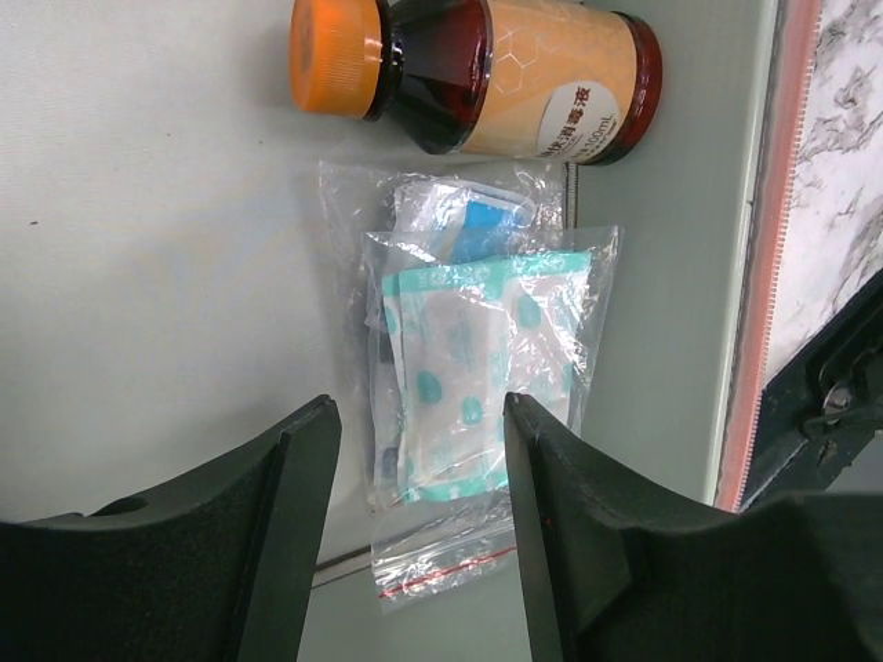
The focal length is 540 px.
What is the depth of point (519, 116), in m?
0.14
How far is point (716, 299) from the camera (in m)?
0.16
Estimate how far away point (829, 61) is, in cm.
26.6
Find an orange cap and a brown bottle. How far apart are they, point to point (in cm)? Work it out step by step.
Orange cap: at (335, 44), depth ≈ 12.0 cm
Brown bottle: at (553, 79), depth ≈ 13.8 cm
Gap across the image ≈ 5.2 cm
Depth gap = 13.8 - 12.0 = 1.8 cm
Total distance = sqrt(gap across the image^2 + depth gap^2) = sqrt(5.2^2 + 1.8^2) = 5.5 cm
